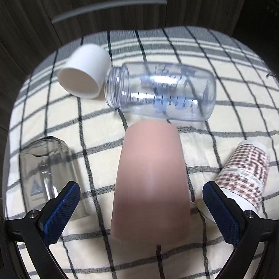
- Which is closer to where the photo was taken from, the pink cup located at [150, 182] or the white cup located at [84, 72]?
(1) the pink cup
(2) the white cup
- (1)
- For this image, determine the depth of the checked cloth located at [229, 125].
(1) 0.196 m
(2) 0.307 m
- (1)
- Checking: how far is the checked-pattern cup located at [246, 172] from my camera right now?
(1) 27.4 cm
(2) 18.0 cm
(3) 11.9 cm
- (3)
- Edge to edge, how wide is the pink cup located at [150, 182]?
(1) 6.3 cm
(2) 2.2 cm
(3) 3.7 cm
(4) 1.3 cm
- (1)
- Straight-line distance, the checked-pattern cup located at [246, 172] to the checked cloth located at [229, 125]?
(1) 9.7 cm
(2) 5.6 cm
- (1)
